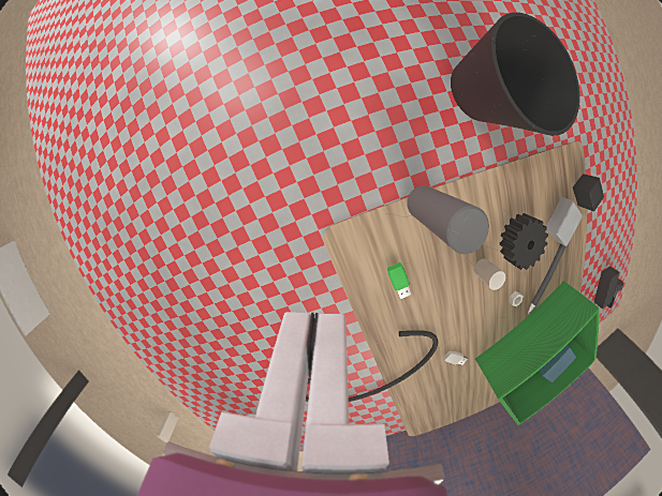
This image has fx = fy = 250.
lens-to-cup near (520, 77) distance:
142 mm
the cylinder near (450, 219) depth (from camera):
134 mm
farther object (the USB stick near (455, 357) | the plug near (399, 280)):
the USB stick
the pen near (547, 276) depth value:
238 mm
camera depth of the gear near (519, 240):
203 mm
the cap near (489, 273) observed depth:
211 mm
